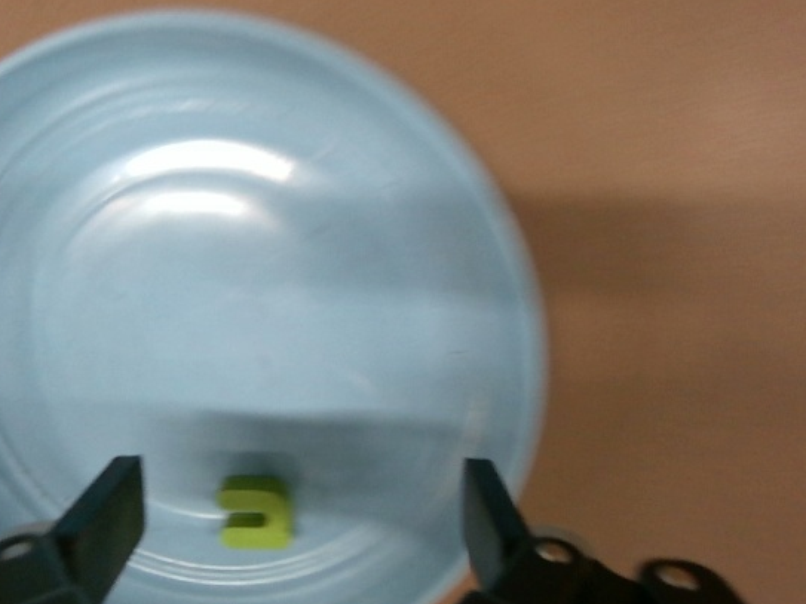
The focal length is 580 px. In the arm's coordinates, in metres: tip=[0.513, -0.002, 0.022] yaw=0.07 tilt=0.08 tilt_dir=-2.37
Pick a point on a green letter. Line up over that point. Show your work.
Green letter: pixel (256, 512)
Where the gripper would land: (311, 455)
Gap right in the picture ≈ -0.018 m
Gap up in the picture ≈ -0.018 m
Picture right, in the arm's axes = (cos(yaw), sin(yaw)) = (cos(0.07), sin(0.07)) = (0.998, 0.070)
Picture up, in the arm's axes = (-sin(yaw), cos(yaw)) = (-0.070, 0.998)
Move = gap right × picture right + gap up × picture up = -0.018 × (0.998, 0.070) + (-0.018) × (-0.070, 0.998) = (-0.017, -0.019) m
Goal = tip + move = (0.513, -0.002) + (-0.017, -0.019) = (0.496, -0.021) m
Distance to move = √((-0.017)² + (-0.019)²) = 0.025 m
Lined up before the move (within 0.02 m)? 0.025 ≥ 0.02, so no
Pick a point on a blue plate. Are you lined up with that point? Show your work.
Blue plate: pixel (37, 287)
Where the gripper would land: (311, 455)
Gap right in the picture ≈ -0.087 m
Gap up in the picture ≈ 0.057 m
Picture right, in the arm's axes = (cos(yaw), sin(yaw)) = (cos(0.07), sin(0.07)) = (0.998, 0.070)
Picture up, in the arm's axes = (-sin(yaw), cos(yaw)) = (-0.070, 0.998)
Move = gap right × picture right + gap up × picture up = -0.087 × (0.998, 0.070) + 0.057 × (-0.070, 0.998) = (-0.091, 0.051) m
Goal = tip + move = (0.513, -0.002) + (-0.091, 0.051) = (0.422, 0.049) m
Distance to move = √((-0.091)² + 0.051²) = 0.104 m
Lined up (within 0.02 m)? 0.104 ≥ 0.02, so no
